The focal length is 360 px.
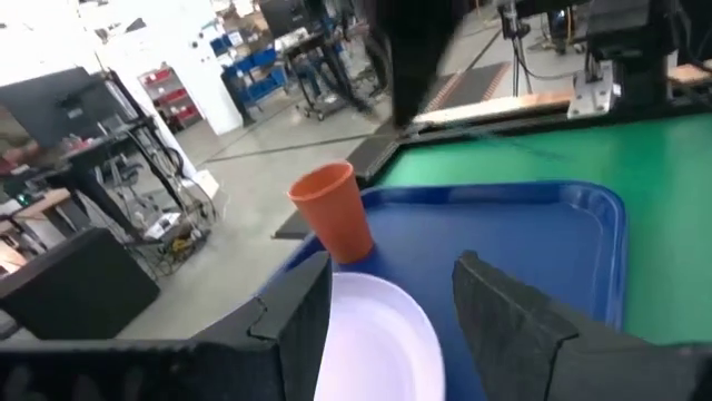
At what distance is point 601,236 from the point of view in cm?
33.8

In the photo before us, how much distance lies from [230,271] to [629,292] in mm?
2280

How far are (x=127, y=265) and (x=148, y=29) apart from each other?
12.370 ft

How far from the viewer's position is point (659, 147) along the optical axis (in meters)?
0.418

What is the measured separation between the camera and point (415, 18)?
21.7 cm

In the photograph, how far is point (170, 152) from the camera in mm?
3132

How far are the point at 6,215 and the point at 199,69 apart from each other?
11.764ft

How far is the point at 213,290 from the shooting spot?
7.171 ft

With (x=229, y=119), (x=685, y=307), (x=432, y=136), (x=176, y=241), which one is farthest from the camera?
(x=229, y=119)

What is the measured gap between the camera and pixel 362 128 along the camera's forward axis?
3508 millimetres

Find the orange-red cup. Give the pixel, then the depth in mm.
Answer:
[333,212], 411 mm

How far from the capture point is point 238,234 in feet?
8.898

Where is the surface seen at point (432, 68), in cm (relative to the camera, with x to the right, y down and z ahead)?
(4.8, -8.8, 23.5)

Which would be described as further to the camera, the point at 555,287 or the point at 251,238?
the point at 251,238

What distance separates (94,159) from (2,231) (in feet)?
2.828

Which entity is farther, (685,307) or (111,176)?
(111,176)

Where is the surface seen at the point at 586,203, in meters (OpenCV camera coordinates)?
(0.235, -0.001, 0.370)

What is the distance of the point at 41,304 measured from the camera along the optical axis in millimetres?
1886
